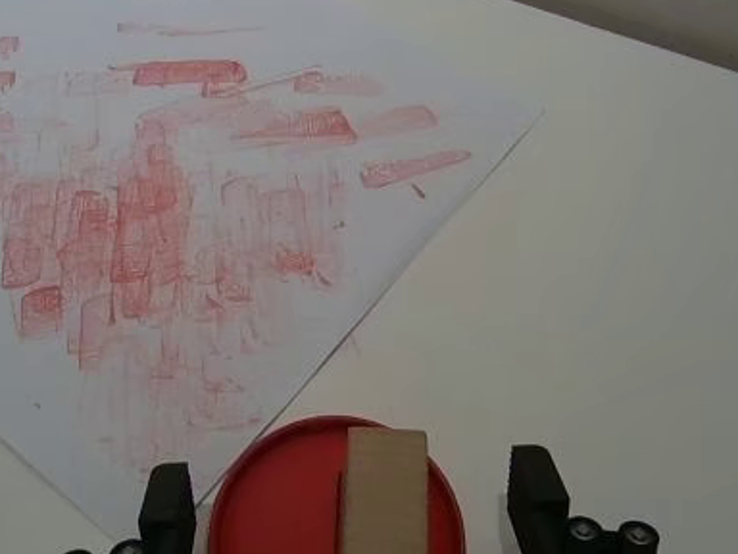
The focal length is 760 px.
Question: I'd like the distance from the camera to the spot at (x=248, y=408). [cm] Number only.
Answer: 21.5

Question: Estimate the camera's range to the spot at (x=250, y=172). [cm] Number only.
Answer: 26.2

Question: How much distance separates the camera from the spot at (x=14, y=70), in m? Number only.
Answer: 0.279

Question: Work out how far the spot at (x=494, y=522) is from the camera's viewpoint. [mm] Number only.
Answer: 203

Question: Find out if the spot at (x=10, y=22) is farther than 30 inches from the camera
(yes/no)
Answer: no

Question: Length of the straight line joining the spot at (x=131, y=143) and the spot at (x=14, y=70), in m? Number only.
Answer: 0.060

